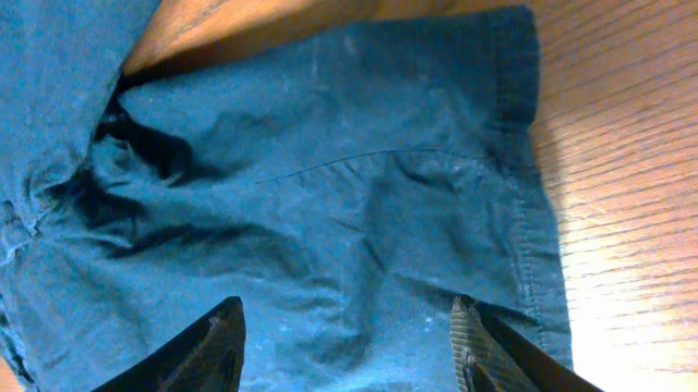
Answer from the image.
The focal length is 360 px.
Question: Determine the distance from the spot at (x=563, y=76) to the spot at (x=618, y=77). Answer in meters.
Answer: 0.016 m

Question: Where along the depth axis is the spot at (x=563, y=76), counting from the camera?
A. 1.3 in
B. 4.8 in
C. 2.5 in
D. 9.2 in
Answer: B.

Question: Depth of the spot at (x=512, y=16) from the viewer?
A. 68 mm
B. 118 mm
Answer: B.

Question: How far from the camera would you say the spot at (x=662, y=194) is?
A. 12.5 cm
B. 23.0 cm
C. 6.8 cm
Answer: A.

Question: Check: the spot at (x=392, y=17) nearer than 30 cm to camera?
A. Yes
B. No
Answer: A.

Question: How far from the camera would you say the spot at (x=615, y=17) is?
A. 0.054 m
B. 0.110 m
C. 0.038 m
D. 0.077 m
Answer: B.

